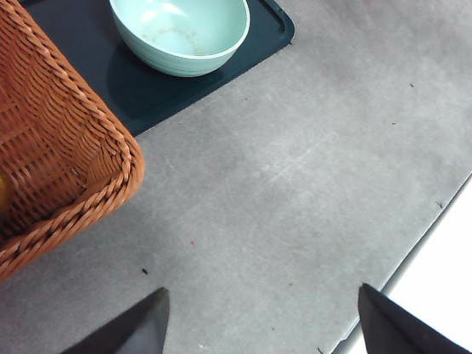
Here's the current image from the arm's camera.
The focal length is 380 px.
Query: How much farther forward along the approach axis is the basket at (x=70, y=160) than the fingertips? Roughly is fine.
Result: about 18 centimetres
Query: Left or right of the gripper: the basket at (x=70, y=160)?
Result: left
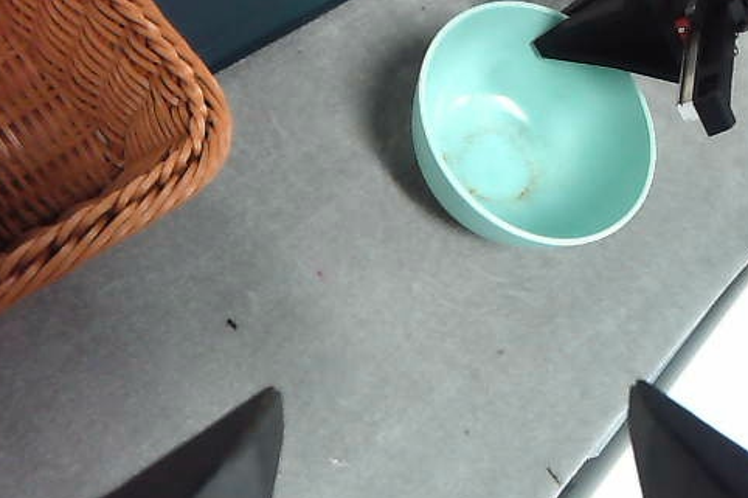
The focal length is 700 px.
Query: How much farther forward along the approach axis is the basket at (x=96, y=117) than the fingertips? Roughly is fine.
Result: about 18 centimetres
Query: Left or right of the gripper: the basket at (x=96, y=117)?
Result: left
